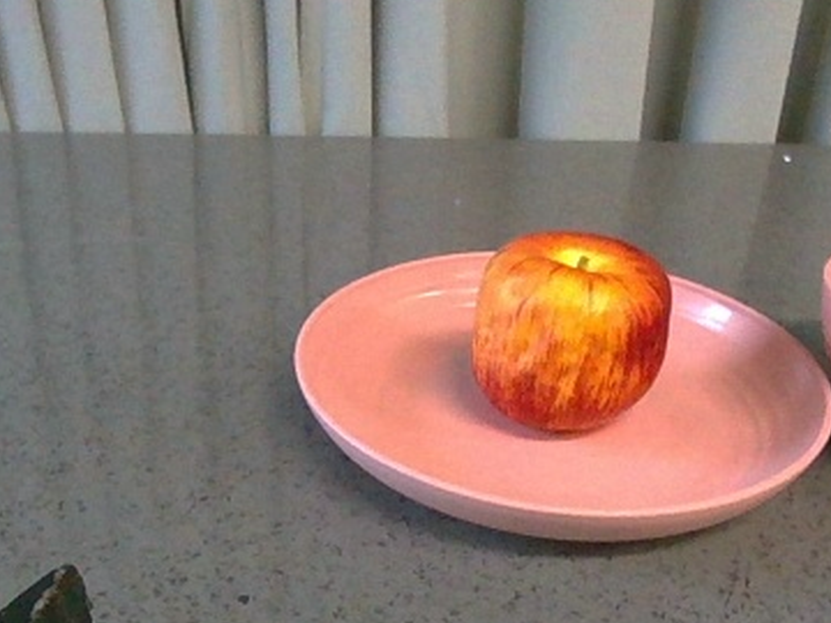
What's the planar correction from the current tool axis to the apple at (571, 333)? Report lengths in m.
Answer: 0.054 m to the right, 0.066 m down
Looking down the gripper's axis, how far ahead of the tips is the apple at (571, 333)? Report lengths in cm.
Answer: 18.9 cm
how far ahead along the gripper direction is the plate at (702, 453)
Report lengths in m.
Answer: 0.193 m
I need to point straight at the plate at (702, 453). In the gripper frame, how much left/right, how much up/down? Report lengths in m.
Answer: 0.107 m to the right, 0.115 m down
